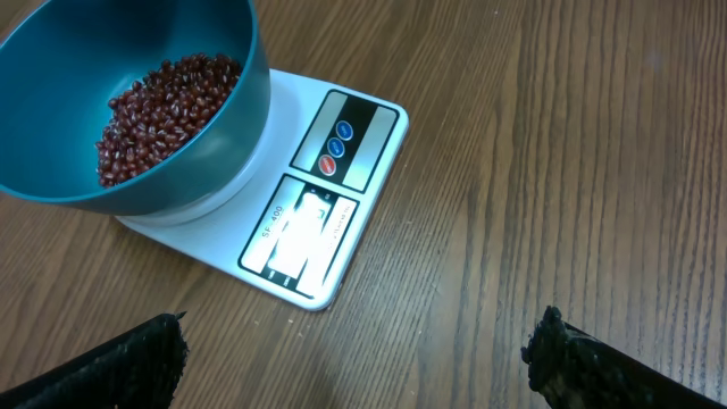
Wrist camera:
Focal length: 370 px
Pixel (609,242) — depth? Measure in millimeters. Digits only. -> 217
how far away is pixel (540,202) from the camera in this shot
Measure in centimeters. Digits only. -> 23.3
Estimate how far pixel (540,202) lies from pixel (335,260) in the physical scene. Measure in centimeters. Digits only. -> 13.4
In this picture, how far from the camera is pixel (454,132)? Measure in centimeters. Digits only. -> 26.3
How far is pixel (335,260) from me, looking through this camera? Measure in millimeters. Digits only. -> 226
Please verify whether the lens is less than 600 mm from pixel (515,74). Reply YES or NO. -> YES
